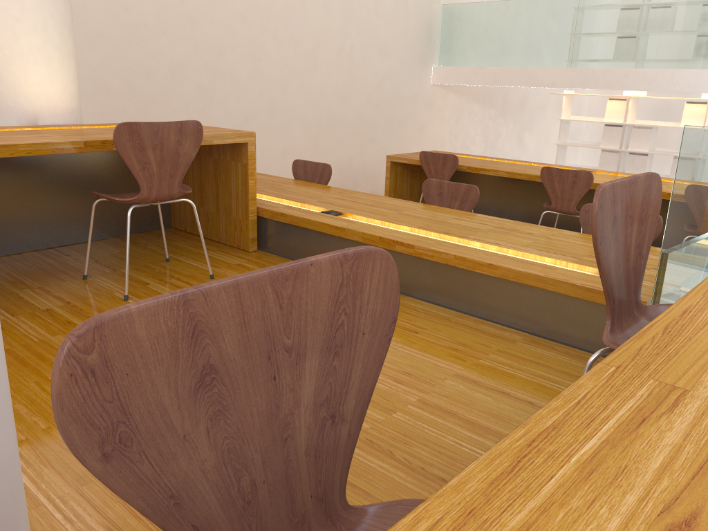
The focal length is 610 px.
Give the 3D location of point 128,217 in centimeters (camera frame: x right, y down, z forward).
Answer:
(-88, -19, 240)

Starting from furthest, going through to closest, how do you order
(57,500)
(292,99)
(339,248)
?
(292,99) > (339,248) > (57,500)

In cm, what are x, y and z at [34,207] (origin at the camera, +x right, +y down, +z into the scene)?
(-157, -29, 302)

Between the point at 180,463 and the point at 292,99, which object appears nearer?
the point at 180,463

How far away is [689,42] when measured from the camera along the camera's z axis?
6.16m

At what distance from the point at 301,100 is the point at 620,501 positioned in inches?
254

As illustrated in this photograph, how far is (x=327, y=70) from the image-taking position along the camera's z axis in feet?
22.0

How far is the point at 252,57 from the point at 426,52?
2848 millimetres

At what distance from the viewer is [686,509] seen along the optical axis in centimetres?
40

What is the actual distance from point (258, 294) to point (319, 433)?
172mm

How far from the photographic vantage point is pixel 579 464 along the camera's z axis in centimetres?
44

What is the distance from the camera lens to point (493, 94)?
9.36 metres

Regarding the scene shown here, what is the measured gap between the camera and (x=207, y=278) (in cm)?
274

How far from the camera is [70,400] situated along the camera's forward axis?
44 cm

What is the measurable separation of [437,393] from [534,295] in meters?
0.64

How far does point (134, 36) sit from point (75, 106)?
2196mm

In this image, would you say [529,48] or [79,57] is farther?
[529,48]

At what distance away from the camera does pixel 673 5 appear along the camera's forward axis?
244 inches

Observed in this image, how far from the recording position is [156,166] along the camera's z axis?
7.96 ft

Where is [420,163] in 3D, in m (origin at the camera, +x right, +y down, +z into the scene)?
(0.57, -0.87, 5.21)

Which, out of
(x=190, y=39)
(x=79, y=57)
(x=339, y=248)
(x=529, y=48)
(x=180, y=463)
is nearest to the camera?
(x=180, y=463)

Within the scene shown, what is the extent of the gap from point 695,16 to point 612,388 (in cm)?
686
